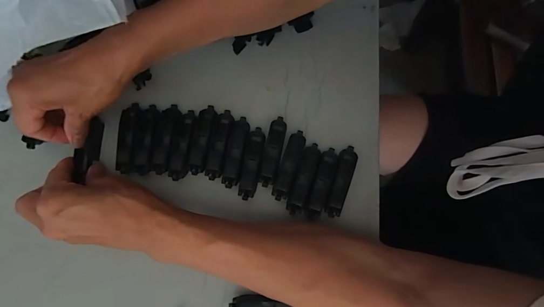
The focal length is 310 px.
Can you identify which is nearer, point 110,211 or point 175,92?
point 110,211

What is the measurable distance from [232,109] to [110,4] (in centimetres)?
15.0

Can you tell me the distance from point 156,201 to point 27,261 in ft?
0.538

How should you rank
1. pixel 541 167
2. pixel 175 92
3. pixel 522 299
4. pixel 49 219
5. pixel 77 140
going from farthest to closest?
pixel 175 92 > pixel 77 140 > pixel 49 219 > pixel 541 167 > pixel 522 299

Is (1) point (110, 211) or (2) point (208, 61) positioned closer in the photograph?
(1) point (110, 211)

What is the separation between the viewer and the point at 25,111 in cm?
25.2

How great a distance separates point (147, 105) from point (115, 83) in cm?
7.9

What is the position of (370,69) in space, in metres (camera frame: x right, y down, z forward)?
(0.116, -0.099, 0.364)

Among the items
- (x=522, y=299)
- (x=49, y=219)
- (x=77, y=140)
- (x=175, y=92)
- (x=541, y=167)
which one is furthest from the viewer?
(x=175, y=92)

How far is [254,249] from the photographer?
0.817ft

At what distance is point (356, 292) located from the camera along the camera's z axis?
0.754 ft

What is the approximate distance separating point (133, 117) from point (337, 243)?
0.243 m

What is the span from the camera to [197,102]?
0.336 m

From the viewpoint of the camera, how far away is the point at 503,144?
10.32 inches

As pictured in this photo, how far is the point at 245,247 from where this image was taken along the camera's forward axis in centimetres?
24.9

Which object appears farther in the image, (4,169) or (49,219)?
(4,169)

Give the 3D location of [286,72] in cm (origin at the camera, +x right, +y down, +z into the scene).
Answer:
(1.7, -9.3, 35.5)

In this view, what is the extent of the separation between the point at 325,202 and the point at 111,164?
0.708 feet

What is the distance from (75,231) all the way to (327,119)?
0.844ft

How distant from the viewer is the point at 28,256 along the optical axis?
1.001 feet

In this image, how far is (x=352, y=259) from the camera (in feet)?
0.813

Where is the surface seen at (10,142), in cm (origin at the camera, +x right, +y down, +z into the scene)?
(-27.8, -1.2, 32.9)

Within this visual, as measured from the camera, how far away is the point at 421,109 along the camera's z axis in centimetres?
44.5
